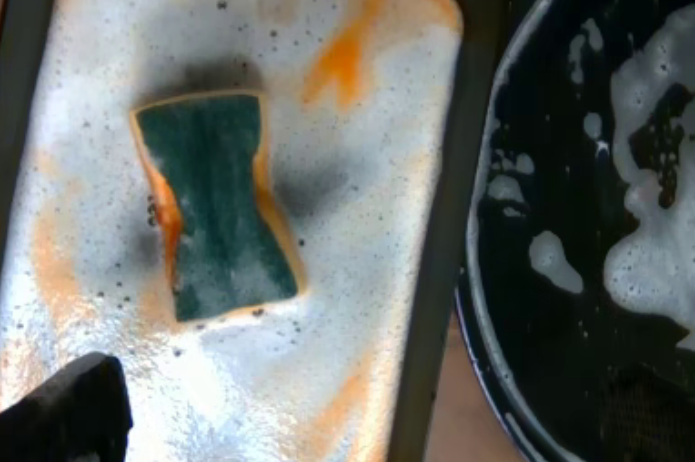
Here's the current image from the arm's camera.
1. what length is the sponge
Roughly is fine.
88 mm.
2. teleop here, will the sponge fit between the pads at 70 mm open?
Yes.
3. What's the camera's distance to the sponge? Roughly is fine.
235 mm.
